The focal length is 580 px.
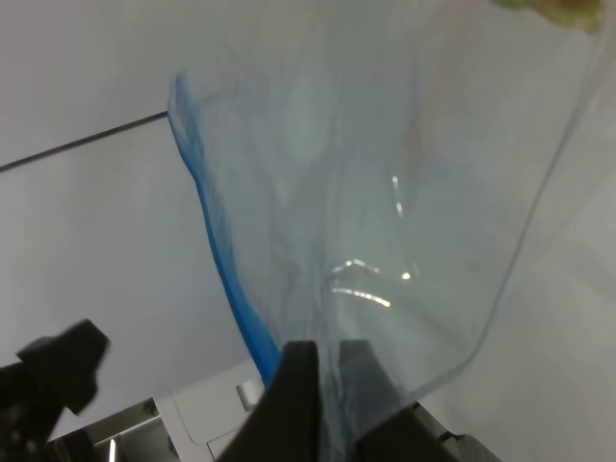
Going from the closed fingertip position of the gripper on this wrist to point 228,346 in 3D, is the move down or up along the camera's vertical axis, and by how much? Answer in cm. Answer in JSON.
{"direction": "down", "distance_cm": 10.6}

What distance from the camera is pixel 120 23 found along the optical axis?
0.516 meters

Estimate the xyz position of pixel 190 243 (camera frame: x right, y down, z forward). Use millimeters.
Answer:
(-130, 9, 650)

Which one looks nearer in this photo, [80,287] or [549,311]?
[549,311]

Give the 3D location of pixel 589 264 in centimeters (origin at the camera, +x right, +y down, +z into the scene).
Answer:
(13.5, 1.4, 28.0)

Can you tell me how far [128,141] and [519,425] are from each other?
1.432 ft

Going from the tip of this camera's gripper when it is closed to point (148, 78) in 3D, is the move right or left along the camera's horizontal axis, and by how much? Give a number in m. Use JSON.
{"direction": "left", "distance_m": 0.152}

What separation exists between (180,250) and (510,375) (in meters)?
0.385

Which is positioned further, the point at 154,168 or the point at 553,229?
the point at 154,168

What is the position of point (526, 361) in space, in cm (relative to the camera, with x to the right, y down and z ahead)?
(13.9, 8.0, 36.9)

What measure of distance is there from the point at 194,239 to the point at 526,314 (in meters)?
0.396

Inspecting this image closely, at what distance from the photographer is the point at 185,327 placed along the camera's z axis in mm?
690

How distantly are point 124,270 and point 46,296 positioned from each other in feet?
0.284

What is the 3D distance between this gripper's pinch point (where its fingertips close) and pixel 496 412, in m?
0.367

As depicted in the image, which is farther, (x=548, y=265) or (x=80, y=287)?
(x=80, y=287)

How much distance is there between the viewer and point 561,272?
0.304m

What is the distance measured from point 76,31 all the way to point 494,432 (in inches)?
19.13

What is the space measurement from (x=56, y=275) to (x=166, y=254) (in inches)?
4.61

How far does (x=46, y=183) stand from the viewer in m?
0.587

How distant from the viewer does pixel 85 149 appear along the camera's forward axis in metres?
0.580

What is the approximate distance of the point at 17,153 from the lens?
0.562 m

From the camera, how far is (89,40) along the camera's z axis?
51.9 centimetres

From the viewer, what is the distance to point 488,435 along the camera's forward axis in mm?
475

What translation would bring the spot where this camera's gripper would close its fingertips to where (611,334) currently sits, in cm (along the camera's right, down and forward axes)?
(14.3, 1.8, 16.4)

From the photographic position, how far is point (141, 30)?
0.522 meters
